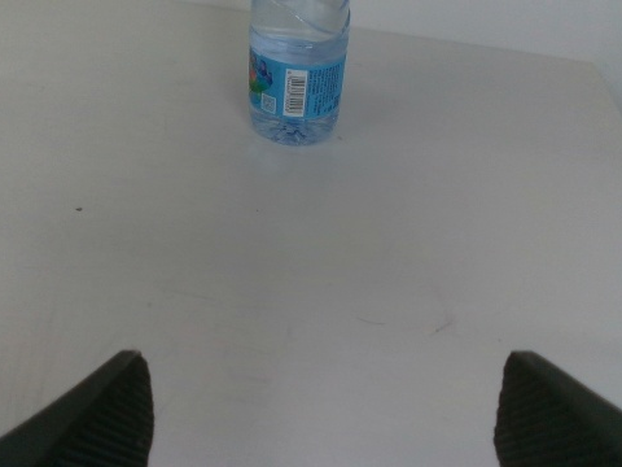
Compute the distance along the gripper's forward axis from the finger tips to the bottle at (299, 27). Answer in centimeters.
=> About 28.1 centimeters
